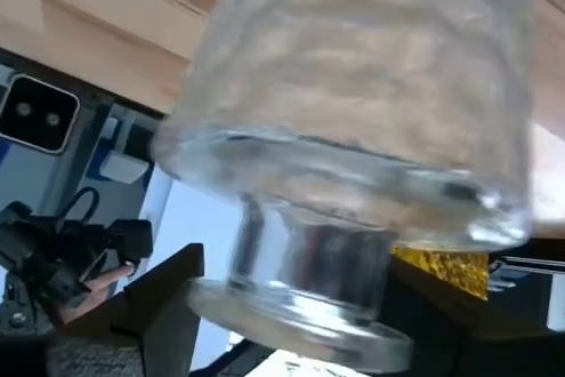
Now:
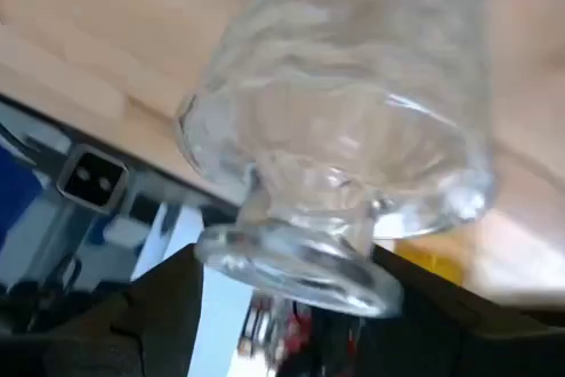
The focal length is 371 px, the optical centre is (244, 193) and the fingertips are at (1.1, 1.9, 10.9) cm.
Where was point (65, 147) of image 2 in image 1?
out of view
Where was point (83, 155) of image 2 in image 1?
[16, 83]
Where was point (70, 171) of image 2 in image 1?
[2, 106]
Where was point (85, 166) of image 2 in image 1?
[24, 98]
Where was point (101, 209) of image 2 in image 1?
[59, 152]
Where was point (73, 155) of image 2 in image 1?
[9, 85]
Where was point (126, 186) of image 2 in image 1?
[79, 120]
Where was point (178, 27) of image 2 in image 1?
out of view
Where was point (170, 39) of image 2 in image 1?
out of view
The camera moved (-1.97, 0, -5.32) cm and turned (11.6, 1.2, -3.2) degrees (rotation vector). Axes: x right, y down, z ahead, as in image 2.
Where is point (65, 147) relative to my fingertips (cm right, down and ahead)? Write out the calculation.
Match in image 1: out of view, so can't triangulate
Depth ≈ 31.1 cm
Right of the camera = (x − centre x) × depth / focal length = (65 − 244) × 31.1 / 371 = -15.0 cm
Down from the camera = (y − centre y) × depth / focal length = (147 − 193) × 31.1 / 371 = -3.9 cm
Offset = (right, down, depth) − fingertips = (-15.0, -3.9, 31.1) − (1.1, 1.9, 10.9) = (-16.1, -5.8, 20.2) cm
If I closed now, would that point be between the fingertips? no
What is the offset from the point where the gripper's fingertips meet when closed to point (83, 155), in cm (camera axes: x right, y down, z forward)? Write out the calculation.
Match in image 1: (16, 83)
Lens distortion: small
Without the rotation = (16, 83) rotated by (-11.6, -1.2, 3.2) degrees = (19, 148)
Shift in x = 19 − 83 = -64 px
Pixels from centre = 19 − 244 = -225 px
Depth = (focal length × move right − pixels from centre × move ahead) / shift = (371 × (-1.97) − (-225) × (-5.32)) / (-64) = (-730.87 − 1197) / (-64) = -1927.87 / (-64) = 30.1 cm
Right of the camera = (x − centre x) × depth / focal length = (83 − 244) × 30.1 / 371 = -13.1 cm
Down from the camera = (y − centre y) × depth / focal length = (155 − 193) × 30.1 / 371 = -3.1 cm
Offset = (right, down, depth) − fingertips = (-13.1, -3.1, 30.1) − (1.1, 1.9, 10.9) = (-14.2, -5.0, 19.2) cm
If I closed now, would that point be between the fingertips? no
